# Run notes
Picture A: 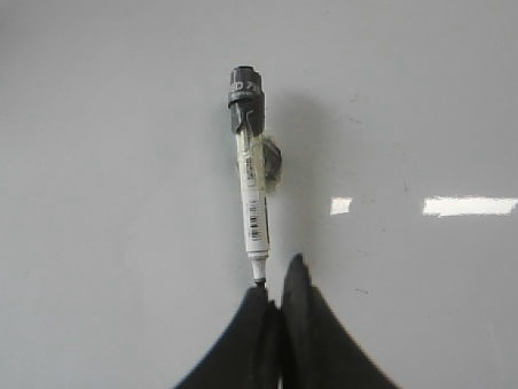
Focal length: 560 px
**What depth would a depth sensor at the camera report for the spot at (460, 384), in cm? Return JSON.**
{"value_cm": 34.0}

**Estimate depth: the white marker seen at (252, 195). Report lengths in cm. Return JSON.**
{"value_cm": 26.0}

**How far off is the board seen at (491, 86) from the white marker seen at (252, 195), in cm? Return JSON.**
{"value_cm": 19.4}

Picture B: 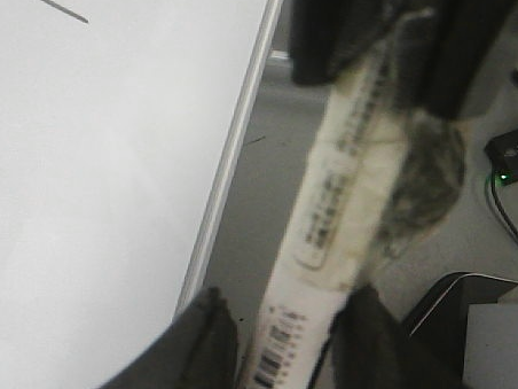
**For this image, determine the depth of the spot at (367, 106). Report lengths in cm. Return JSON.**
{"value_cm": 8.5}

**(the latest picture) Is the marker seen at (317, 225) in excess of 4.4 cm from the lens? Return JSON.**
{"value": true}

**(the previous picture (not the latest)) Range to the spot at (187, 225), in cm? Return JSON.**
{"value_cm": 36.3}

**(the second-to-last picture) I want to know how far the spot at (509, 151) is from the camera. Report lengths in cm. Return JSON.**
{"value_cm": 35.2}

